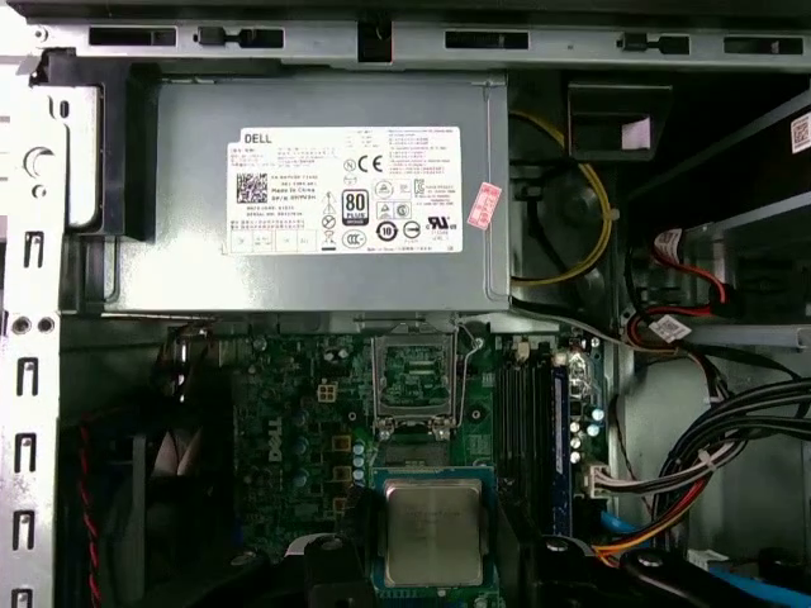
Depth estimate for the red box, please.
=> not in this picture
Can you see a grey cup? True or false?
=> false
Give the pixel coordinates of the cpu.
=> (435, 532)
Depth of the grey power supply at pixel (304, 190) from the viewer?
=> 6.5 inches
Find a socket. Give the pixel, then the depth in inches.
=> (416, 374), 12.0 inches
